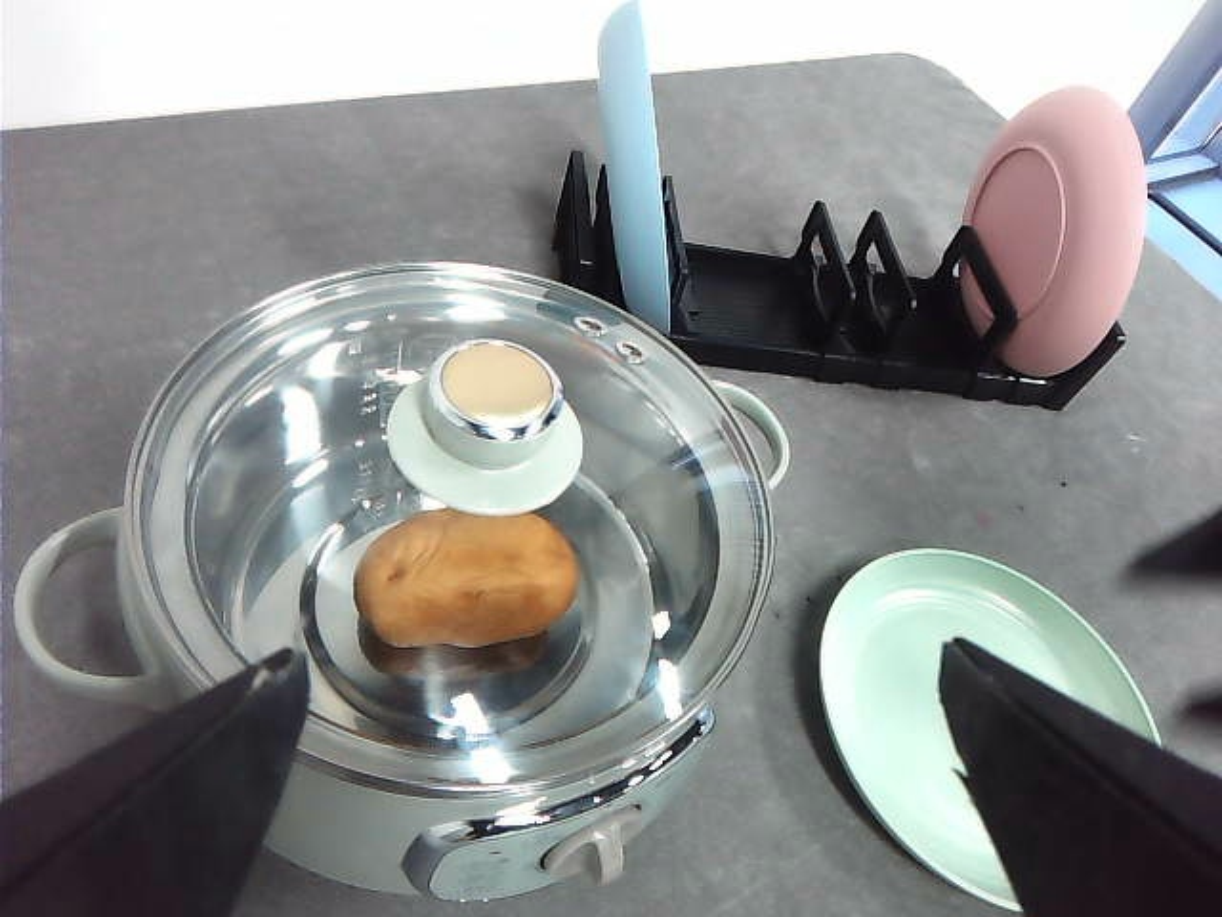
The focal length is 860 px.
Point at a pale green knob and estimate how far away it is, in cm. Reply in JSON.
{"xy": [493, 390], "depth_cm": 29.7}
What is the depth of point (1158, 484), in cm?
66.2
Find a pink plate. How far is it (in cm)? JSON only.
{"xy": [1047, 220], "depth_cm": 58.0}
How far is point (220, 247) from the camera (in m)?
0.57
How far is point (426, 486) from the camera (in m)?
0.30
